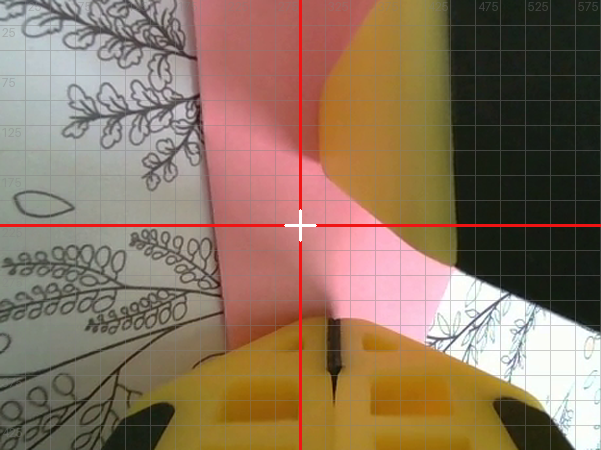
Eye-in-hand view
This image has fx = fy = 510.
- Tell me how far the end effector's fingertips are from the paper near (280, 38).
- 56 mm
